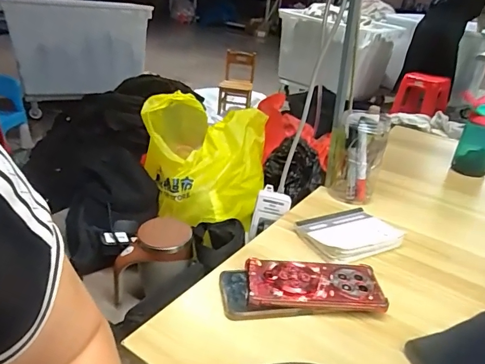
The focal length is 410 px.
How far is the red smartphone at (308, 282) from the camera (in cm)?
50.4
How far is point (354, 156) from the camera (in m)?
0.695
